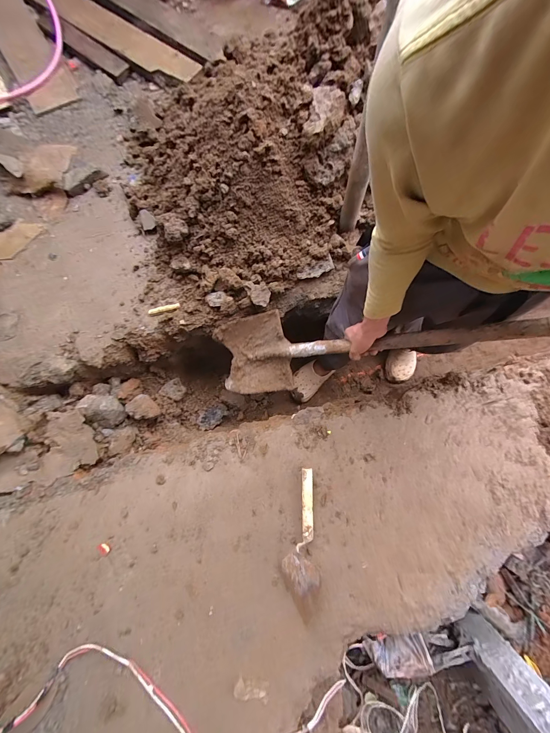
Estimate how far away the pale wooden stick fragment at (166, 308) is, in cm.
86.5
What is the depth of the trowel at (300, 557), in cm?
67.4
